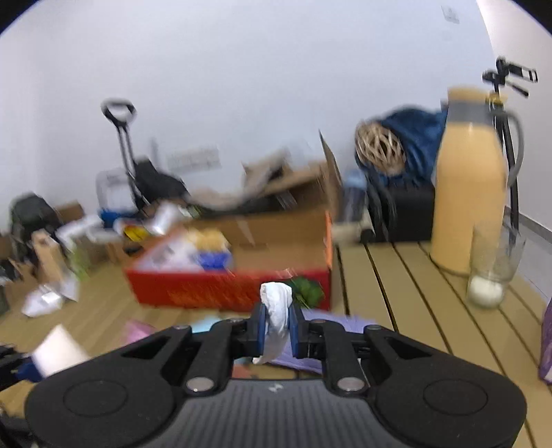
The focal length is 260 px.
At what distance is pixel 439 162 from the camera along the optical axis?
1.127 feet

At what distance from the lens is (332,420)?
0.041m

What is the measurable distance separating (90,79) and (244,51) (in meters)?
0.900

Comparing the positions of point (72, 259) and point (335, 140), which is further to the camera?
point (335, 140)

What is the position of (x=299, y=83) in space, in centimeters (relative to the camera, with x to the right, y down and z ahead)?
(8.6, -64.9, 85.7)

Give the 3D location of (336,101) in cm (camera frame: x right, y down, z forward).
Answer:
(23.2, -57.5, 86.5)

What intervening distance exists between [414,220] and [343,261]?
1.133 ft

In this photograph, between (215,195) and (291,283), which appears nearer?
(291,283)

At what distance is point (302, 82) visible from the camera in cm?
85.2

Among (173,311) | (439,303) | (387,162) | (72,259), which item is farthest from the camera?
(387,162)

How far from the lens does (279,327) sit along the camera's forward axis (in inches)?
5.52

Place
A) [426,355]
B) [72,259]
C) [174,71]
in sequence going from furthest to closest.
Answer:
[174,71], [72,259], [426,355]

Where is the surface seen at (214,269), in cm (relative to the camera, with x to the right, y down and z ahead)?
(-11.0, 3.6, 43.7)

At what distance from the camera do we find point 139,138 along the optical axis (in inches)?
40.30

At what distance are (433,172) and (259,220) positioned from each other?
68.0 cm

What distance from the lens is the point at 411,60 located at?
73.1 centimetres

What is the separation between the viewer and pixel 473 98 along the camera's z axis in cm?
25.1

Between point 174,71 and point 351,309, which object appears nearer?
point 351,309

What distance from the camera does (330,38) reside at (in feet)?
2.468

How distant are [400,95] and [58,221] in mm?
1912

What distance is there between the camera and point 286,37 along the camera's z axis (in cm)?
77.5

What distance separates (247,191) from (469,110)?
1.753ft

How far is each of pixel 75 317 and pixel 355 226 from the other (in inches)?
24.21
